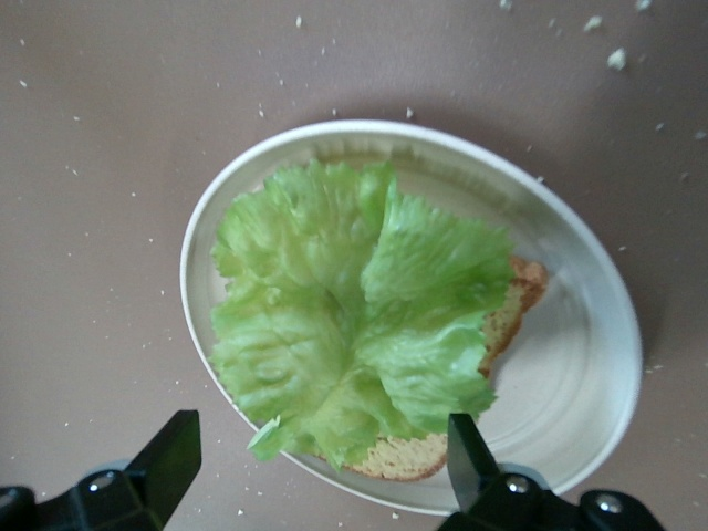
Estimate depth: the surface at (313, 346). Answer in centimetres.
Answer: 13.9 centimetres
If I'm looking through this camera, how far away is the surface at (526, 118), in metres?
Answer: 0.147 metres
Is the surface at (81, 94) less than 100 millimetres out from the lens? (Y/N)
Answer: N
